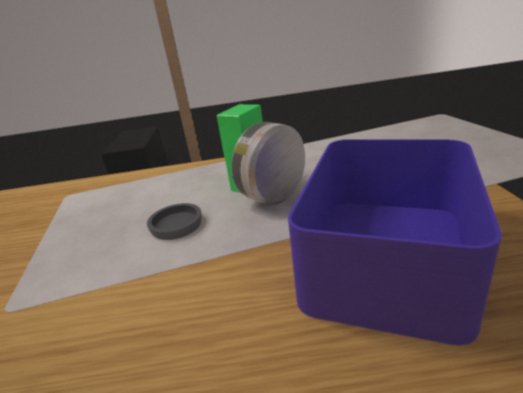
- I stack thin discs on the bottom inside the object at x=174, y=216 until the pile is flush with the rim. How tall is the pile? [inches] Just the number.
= 0.3
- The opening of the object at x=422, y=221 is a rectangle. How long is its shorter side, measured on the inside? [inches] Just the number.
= 4.4
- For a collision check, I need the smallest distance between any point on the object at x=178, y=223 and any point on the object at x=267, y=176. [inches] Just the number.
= 1.7
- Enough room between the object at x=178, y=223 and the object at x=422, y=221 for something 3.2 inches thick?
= Yes.
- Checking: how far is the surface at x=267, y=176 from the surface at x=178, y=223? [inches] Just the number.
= 4.2
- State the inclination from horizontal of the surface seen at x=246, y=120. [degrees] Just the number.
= 90
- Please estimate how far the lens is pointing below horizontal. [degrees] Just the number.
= 28
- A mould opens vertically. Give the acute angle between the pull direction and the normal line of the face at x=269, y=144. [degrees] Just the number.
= 89
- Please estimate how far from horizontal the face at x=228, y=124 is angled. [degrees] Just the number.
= 90
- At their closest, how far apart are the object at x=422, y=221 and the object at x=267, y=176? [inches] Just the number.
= 2.0
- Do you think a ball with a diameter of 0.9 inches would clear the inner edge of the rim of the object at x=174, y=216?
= Yes.
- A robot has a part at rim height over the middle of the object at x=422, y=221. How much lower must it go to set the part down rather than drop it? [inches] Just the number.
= 2.7
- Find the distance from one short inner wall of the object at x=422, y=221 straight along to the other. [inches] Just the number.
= 6.0
